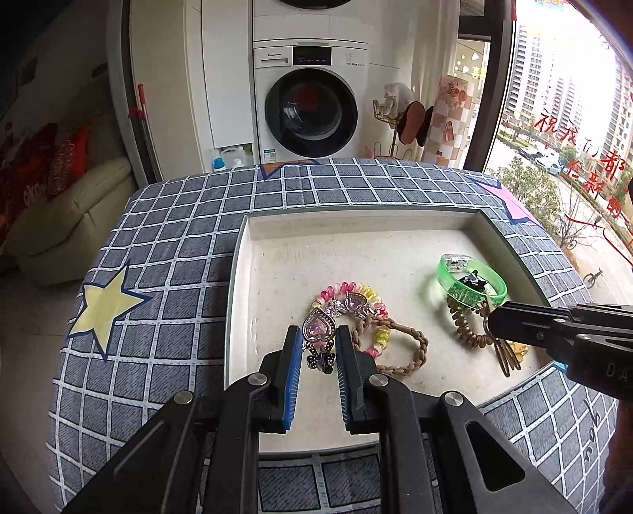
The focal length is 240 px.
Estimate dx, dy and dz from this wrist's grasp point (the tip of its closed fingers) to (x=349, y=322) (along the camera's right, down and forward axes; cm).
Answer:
(2.4, 0.6, 5.6)

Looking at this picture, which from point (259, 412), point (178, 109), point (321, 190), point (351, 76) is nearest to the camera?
point (259, 412)

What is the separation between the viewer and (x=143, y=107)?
603 mm

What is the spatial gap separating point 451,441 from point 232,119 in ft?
4.741

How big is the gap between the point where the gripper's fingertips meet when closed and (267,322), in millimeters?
73

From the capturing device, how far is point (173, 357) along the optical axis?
0.165 meters

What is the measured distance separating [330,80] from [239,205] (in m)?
0.998

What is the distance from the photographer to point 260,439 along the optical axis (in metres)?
0.129

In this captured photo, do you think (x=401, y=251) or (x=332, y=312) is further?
(x=401, y=251)

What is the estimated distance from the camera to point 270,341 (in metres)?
0.179

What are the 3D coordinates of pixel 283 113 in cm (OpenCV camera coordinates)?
(-18.6, -80.9, 106.3)

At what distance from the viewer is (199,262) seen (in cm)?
23.5

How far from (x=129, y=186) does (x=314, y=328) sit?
127.4 centimetres

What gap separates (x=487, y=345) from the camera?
0.171 meters

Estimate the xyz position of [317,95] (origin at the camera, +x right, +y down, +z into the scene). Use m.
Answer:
(-0.006, -0.841, 0.958)

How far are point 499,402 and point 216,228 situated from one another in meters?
0.343

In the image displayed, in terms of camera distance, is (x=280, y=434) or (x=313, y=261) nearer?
(x=280, y=434)

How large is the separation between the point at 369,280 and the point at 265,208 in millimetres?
165

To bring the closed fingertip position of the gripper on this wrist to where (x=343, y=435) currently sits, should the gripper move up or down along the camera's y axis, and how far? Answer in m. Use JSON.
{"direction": "down", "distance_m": 0.073}

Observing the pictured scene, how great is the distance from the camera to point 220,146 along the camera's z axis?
1195 millimetres

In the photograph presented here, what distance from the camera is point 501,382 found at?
148 millimetres

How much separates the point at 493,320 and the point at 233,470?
151mm

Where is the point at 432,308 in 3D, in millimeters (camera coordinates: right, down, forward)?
(100, 34, 199)

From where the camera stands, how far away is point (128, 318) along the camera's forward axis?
183mm

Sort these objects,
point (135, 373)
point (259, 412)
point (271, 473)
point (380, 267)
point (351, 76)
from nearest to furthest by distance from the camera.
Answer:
1. point (259, 412)
2. point (271, 473)
3. point (135, 373)
4. point (380, 267)
5. point (351, 76)

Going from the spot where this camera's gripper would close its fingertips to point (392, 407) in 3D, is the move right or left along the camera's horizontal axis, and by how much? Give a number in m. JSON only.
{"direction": "right", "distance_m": 0.023}

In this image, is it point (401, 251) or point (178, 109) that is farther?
point (178, 109)
